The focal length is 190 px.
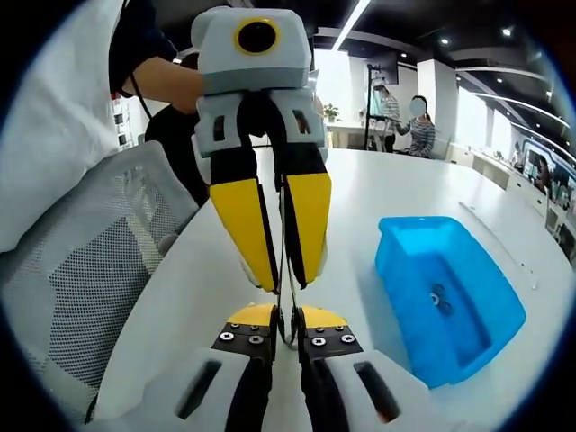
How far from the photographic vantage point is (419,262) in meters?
0.185

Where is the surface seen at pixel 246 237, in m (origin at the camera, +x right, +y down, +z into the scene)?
(-0.016, 0.006, 0.071)

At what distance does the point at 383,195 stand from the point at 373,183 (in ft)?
0.227

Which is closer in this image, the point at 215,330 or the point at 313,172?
the point at 313,172

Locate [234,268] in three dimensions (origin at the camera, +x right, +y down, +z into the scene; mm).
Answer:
(-60, 53, 198)

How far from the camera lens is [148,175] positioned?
0.789 ft

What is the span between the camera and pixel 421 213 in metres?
0.283

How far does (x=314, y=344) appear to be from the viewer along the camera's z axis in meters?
0.067

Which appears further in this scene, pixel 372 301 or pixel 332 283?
pixel 332 283

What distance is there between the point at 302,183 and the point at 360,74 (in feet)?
14.785

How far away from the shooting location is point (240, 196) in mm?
76

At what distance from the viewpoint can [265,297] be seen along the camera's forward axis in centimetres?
16.6

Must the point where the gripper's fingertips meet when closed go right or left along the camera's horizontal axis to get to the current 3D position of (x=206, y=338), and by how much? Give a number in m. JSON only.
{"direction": "left", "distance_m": 0.073}

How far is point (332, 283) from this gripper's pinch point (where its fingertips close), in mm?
65

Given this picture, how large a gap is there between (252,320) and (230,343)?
0.021m

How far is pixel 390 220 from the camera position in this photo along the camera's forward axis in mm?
174

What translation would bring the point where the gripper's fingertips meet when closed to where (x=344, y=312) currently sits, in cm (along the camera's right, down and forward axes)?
(4.4, 1.9, 2.2)

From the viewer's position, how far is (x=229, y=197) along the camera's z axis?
76mm

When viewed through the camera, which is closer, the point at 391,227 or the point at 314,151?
the point at 314,151

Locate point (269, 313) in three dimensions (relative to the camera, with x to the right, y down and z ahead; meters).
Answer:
(-0.011, 0.051, 0.095)

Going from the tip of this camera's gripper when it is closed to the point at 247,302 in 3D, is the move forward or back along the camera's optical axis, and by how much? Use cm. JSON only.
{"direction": "forward", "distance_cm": 3.5}

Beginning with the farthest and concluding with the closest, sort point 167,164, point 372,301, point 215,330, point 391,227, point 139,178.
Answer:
point 167,164
point 139,178
point 391,227
point 372,301
point 215,330

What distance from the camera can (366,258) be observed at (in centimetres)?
20.4

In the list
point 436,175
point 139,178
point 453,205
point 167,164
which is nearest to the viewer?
point 139,178

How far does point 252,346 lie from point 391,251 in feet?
0.465

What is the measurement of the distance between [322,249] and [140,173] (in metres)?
0.304

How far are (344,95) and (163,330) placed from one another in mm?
4312
